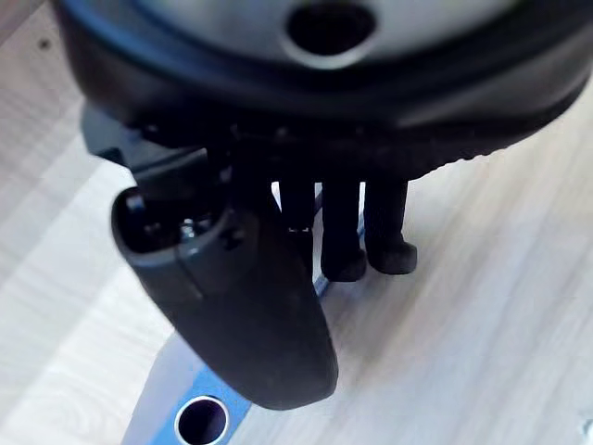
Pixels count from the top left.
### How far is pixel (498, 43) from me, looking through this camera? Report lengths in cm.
4.2 centimetres

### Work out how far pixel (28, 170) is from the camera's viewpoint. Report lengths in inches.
10.9 inches

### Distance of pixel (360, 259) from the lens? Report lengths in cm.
12.3 centimetres

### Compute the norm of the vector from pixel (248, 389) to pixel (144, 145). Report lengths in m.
0.060 metres

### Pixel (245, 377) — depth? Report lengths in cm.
6.7 centimetres

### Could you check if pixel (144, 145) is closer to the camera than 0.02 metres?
no

